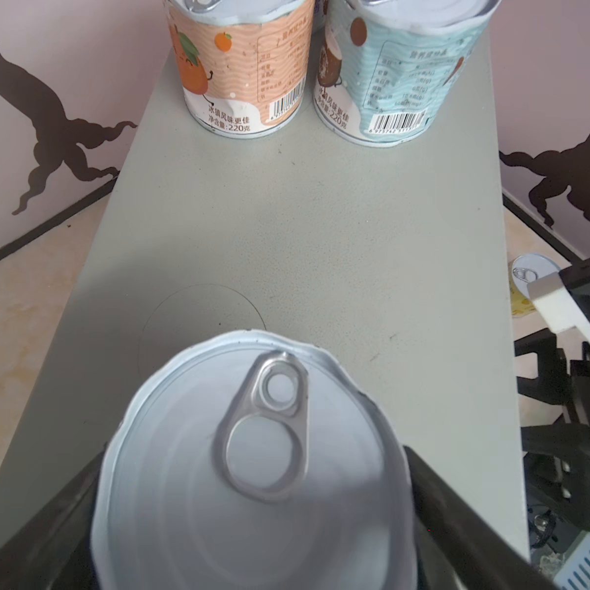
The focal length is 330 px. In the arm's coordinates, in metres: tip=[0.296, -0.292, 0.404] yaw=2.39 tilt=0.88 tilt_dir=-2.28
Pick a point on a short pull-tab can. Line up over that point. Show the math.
Short pull-tab can: at (250, 510)
Where the gripper would land: (248, 471)
Offset right in the picture ≈ 0.000 m
Offset up in the picture ≈ -0.006 m
Picture right, in the arm's axes = (cos(yaw), sin(yaw)) = (cos(2.39), sin(2.39)) = (-0.731, 0.683)
Picture up, in the arm's axes = (-sin(yaw), cos(yaw)) = (-0.683, -0.731)
Move = offset right · picture right + offset up · picture up = 0.000 · (-0.731, 0.683) + (-0.006) · (-0.683, -0.731) = (0.004, 0.004) m
New position = tip + move = (0.296, -0.292) + (0.004, 0.004) = (0.300, -0.288) m
Length of the move = √(0.004² + 0.004²) = 0.006 m
Already lined up (within 0.02 m)? 0.006 < 0.02, so yes
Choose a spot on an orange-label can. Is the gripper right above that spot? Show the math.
Orange-label can: at (245, 67)
Where the gripper would land: (248, 471)
Offset right in the picture ≈ -0.002 m
Offset up in the picture ≈ 0.159 m
Picture right, in the arm's axes = (cos(yaw), sin(yaw)) = (cos(2.39), sin(2.39)) = (-0.731, 0.683)
Picture up, in the arm's axes = (-sin(yaw), cos(yaw)) = (-0.683, -0.731)
Move = offset right · picture right + offset up · picture up = -0.002 · (-0.731, 0.683) + 0.159 · (-0.683, -0.731) = (-0.107, -0.118) m
New position = tip + move = (0.296, -0.292) + (-0.107, -0.118) = (0.189, -0.410) m
Length of the move = √((-0.107)² + (-0.118)²) = 0.159 m
Lined up (within 0.02 m)? 0.159 ≥ 0.02, so no
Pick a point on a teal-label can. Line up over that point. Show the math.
Teal-label can: at (397, 77)
Where the gripper would land: (248, 471)
Offset right in the picture ≈ 0.070 m
Offset up in the picture ≈ 0.153 m
Picture right, in the arm's axes = (cos(yaw), sin(yaw)) = (cos(2.39), sin(2.39)) = (-0.731, 0.683)
Picture up, in the arm's axes = (-sin(yaw), cos(yaw)) = (-0.683, -0.731)
Move = offset right · picture right + offset up · picture up = 0.070 · (-0.731, 0.683) + 0.153 · (-0.683, -0.731) = (-0.156, -0.064) m
New position = tip + move = (0.296, -0.292) + (-0.156, -0.064) = (0.140, -0.356) m
Length of the move = √((-0.156)² + (-0.064)²) = 0.169 m
Already lined up (within 0.02 m)? 0.169 ≥ 0.02, so no
